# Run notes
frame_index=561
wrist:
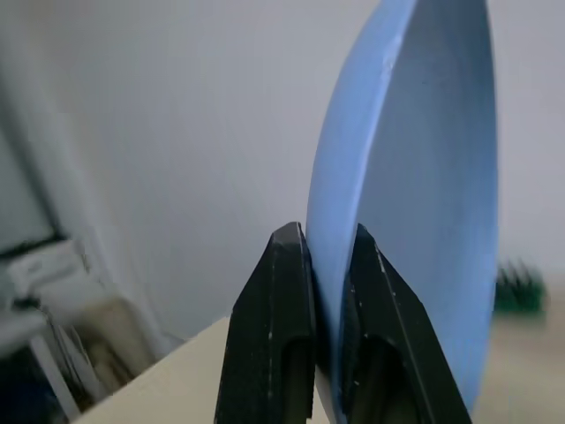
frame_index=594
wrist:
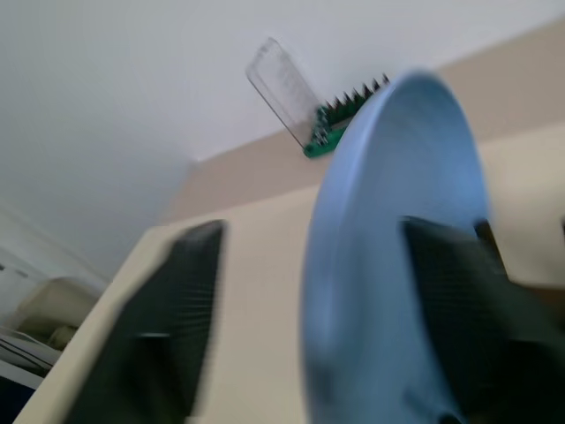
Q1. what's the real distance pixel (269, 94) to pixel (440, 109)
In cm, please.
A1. 42.2 cm

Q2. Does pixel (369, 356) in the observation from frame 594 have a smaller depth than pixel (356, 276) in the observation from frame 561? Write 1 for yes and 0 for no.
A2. 0

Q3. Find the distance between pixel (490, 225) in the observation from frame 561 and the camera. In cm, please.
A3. 20.0 cm

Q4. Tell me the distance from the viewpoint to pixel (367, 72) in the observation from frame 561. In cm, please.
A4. 6.9 cm

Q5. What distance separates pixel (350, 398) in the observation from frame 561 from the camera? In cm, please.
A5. 6.4 cm

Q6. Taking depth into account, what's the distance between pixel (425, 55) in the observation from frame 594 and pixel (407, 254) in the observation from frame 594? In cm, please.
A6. 50.4 cm

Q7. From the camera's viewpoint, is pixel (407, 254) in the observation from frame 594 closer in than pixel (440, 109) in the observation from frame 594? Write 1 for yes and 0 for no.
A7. 1

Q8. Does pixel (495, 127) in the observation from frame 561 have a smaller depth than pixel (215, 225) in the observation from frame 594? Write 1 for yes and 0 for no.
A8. 0

